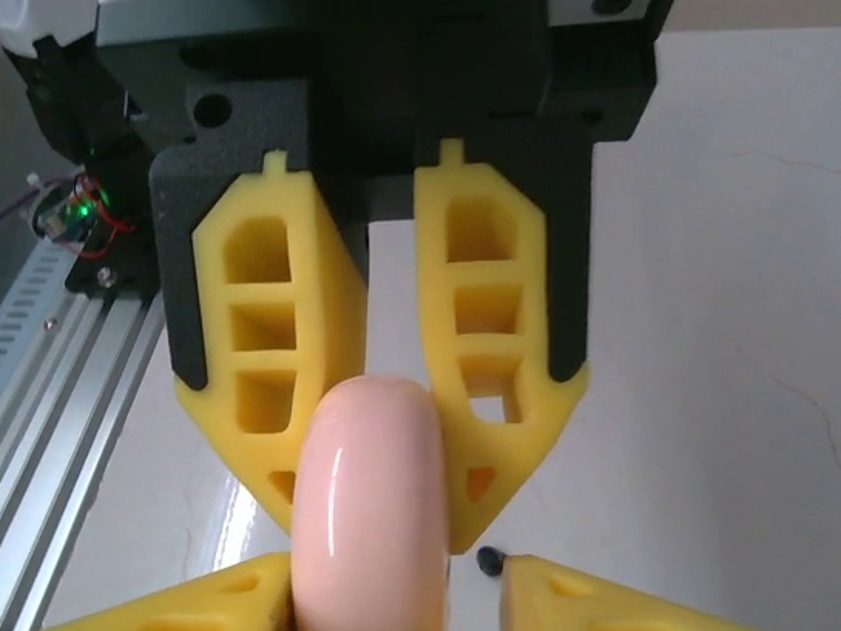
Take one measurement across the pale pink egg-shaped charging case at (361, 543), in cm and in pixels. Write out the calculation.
Real span ≈ 2.0 cm
Opposite edges: (292, 543), (446, 543)
Span in pixels = 446 - 292 = 154 px
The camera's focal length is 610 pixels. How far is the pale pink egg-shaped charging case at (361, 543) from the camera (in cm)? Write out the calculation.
Depth = focal length · real span / span in pixels = 610 · 2.0 / 154 = 7.9 cm
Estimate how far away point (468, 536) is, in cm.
9.6
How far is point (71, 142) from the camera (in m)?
0.400
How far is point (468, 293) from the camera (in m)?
0.092
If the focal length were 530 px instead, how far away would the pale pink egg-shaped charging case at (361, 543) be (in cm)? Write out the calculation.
Depth = focal length · real span / span in pixels = 530 · 2.0 / 154 = 6.9 cm
